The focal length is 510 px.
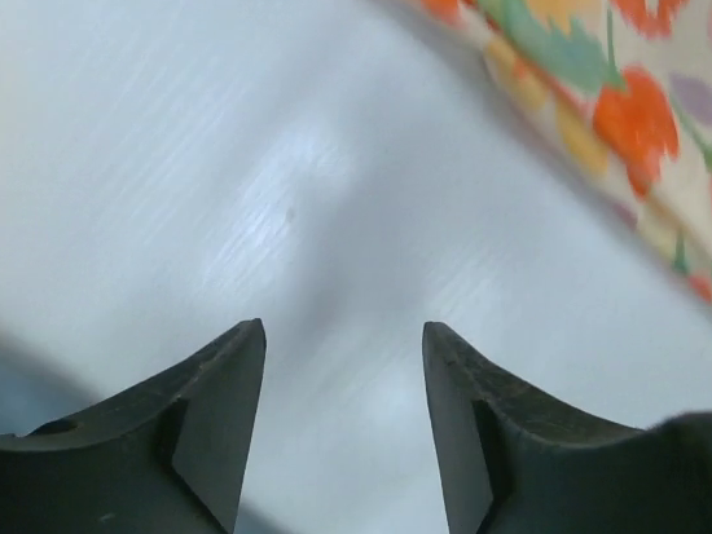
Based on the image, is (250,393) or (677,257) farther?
(677,257)

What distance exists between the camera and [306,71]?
0.18m

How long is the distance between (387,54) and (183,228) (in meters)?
0.10

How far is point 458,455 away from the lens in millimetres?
96

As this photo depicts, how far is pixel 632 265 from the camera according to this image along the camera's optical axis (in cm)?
19.5

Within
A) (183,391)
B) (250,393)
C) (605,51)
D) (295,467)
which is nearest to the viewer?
(183,391)

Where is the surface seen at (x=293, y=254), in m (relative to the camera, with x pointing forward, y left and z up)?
(0.202, 0.025, 0.005)

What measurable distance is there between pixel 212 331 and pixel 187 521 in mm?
130

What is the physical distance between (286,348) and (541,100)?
0.449 feet

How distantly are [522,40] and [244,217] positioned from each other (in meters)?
0.12

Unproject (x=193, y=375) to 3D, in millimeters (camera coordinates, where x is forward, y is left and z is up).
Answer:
(99, 32, -21)

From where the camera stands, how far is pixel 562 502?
0.05m

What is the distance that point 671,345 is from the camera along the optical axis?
202mm

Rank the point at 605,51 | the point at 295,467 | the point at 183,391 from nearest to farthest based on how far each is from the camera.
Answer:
the point at 183,391
the point at 605,51
the point at 295,467

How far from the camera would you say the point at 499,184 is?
0.19 meters

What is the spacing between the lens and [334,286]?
0.669 ft

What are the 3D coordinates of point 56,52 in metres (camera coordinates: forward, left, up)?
(0.186, 0.110, 0.079)

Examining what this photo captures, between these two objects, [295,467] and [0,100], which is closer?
[0,100]

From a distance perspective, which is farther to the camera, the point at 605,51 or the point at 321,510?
the point at 321,510

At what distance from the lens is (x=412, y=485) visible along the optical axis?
22.4 cm

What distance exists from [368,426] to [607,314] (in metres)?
0.11

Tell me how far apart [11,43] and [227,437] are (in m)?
0.17

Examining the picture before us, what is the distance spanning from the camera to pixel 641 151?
0.18 meters
